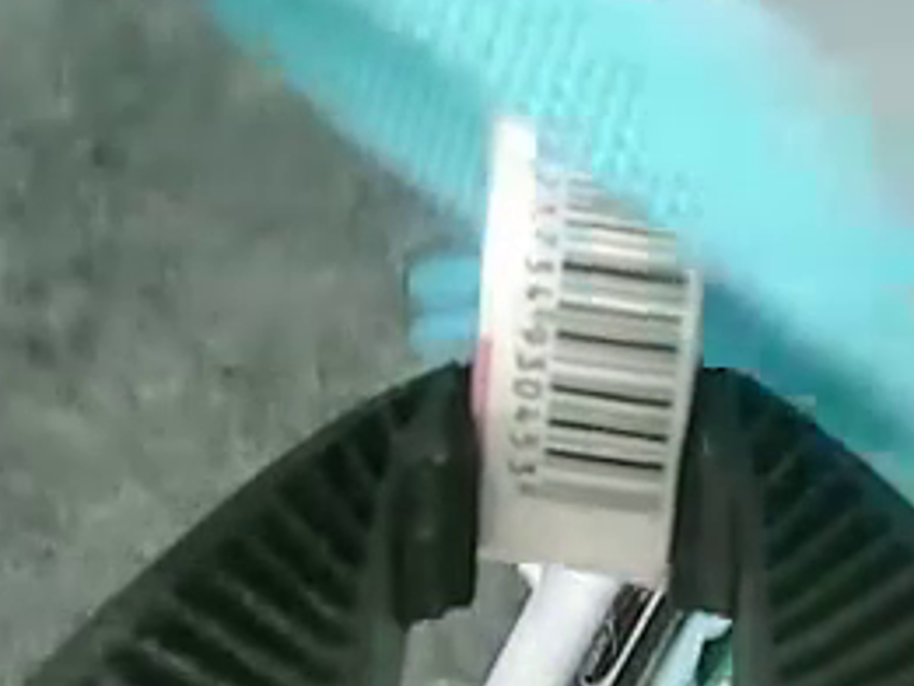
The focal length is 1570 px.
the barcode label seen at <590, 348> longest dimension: 32 mm.
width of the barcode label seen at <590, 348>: 17 mm.
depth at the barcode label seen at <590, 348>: 127 mm.
